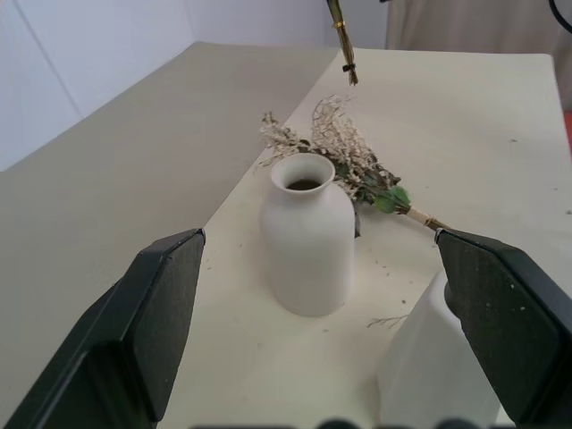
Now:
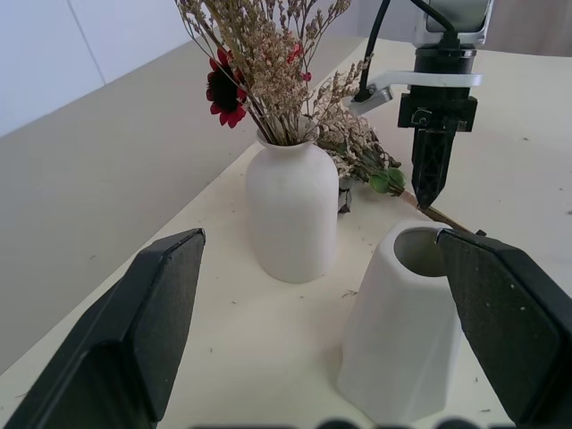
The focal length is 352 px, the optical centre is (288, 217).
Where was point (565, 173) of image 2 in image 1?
[558, 173]
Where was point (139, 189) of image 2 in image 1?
[140, 230]
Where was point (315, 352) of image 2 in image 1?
[350, 388]
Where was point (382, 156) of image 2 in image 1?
[383, 174]
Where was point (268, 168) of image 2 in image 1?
[285, 211]
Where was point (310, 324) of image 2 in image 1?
[339, 359]
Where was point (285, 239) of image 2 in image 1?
[306, 277]
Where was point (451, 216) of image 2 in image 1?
[458, 229]
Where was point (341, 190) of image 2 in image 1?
hidden
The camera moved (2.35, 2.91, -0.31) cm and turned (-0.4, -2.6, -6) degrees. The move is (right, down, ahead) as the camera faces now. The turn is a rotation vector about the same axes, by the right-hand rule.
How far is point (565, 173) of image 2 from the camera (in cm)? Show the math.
In image 1: (558, 173)
Lens distortion: small
Without the rotation = (558, 173) rotated by (0.4, 2.6, 6) degrees = (588, 199)
Parallax in y = 199 - 173 = 26 px
Pixels from centre = 199 - 217 = -18 px
Depth = (focal length * move down - pixels from centre * move ahead) / parallax = (352 * 2.91 - (-18) * (-0.31)) / 26 = (1024.32 - 5.58) / 26 = 1018.74 / 26 = 39.2 cm
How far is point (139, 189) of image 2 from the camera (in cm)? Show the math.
In image 1: (140, 230)
Lens distortion: small
Without the rotation = (140, 230) rotated by (0.4, 2.6, 6) degrees = (158, 213)
Parallax in y = 213 - 189 = 24 px
Pixels from centre = 213 - 217 = -4 px
Depth = (focal length * move down - pixels from centre * move ahead) / parallax = (352 * 2.91 - (-4) * (-0.31)) / 24 = (1024.32 - 1.24) / 24 = 1023.08 / 24 = 42.6 cm
